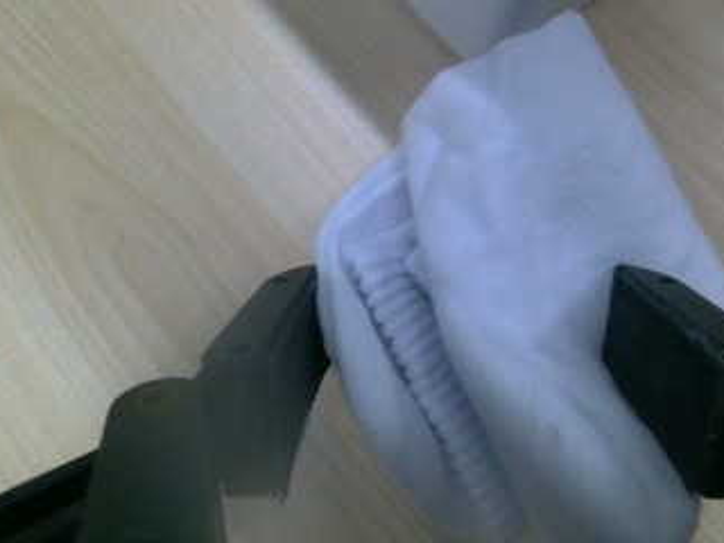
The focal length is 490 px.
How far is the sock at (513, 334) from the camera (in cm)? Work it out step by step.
Actual size ≈ 7.9 cm
Edges: (357, 420), (702, 231)
Size in pixels = sqrt((702 - 357)^2 + (420 - 231)^2) = 393 px
Distance from the camera = focal length * actual size / size in pixels = 490 * 7.9 / 393 = 9.8 cm
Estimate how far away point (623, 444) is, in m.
0.080
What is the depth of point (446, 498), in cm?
9.2
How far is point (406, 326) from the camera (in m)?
0.096
